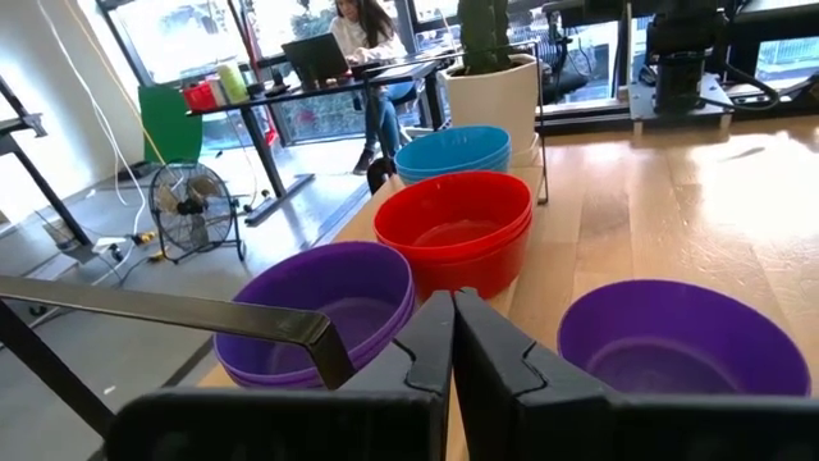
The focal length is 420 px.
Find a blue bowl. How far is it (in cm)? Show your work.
Pixel: (456, 149)
Edge pixels: (396, 159), (510, 141)
Span in pixels = √((510 − 396)² + (159 − 141)²) = 115 px
Actual span ≈ 12.1 cm
Distance = focal length × actual span ÷ span in pixels = 420 × 12.1 ÷ 115 = 44.2 cm
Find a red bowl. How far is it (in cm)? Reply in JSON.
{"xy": [456, 215], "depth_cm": 37.2}
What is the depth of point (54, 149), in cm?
369.6
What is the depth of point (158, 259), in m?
2.666
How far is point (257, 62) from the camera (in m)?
3.589
